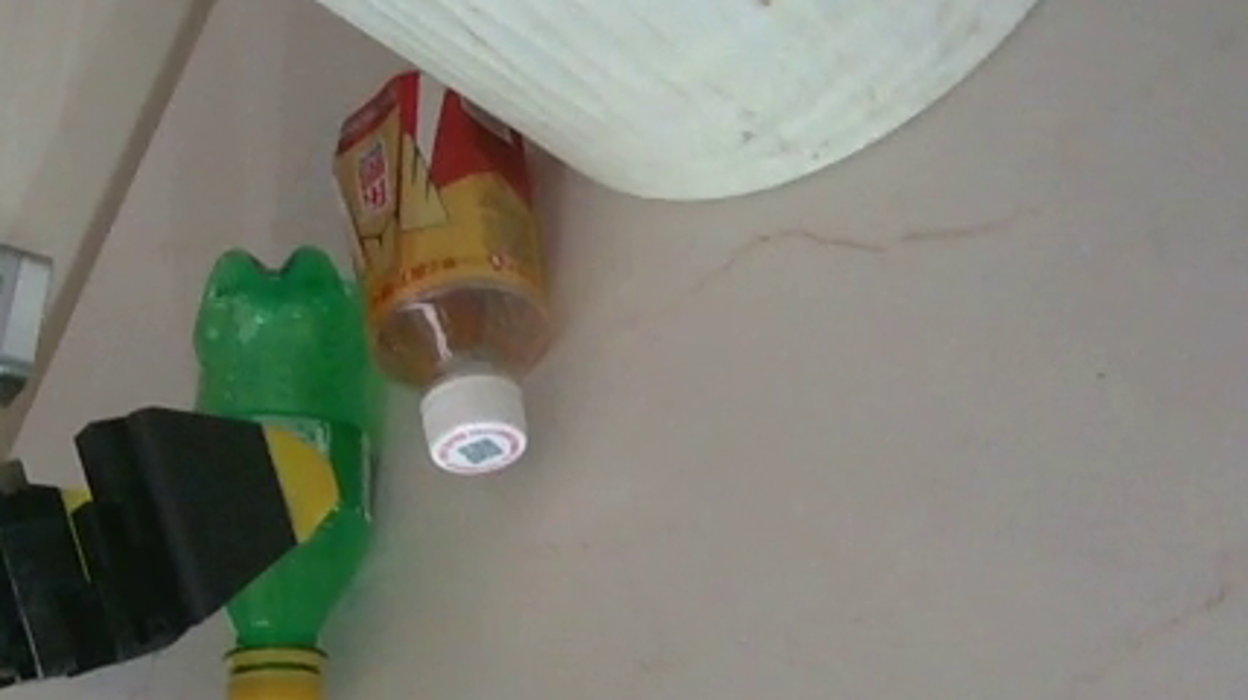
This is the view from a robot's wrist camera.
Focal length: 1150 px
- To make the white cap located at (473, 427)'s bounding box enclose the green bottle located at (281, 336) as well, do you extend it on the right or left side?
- Left
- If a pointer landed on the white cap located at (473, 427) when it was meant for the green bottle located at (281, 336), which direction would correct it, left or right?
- Left
